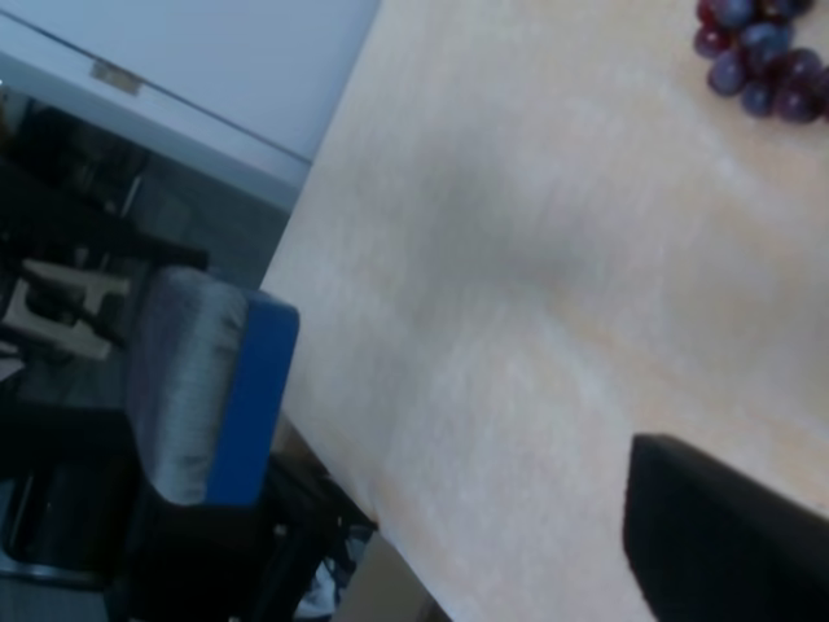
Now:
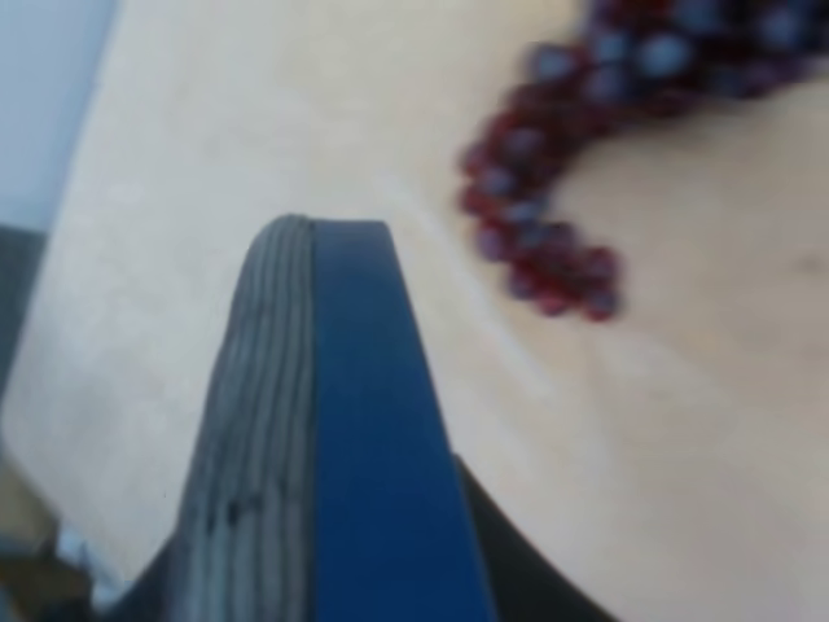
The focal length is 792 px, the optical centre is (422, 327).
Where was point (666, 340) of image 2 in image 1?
out of view
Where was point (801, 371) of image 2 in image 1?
out of view
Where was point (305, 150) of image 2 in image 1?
[547, 53]
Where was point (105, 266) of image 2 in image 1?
[347, 189]
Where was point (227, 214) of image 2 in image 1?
[465, 123]
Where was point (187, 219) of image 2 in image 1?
[427, 135]
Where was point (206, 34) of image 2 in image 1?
out of view
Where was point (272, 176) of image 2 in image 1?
[512, 82]
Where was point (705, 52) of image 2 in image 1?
out of view
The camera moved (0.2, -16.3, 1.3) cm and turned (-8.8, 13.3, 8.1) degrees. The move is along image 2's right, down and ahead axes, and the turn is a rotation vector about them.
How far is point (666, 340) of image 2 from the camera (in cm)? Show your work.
In image 1: out of view, so can't triangulate
Depth by eye ≈ 34.5 cm
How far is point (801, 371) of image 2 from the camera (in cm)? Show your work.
In image 1: out of view, so can't triangulate
Depth by eye ≈ 31.0 cm
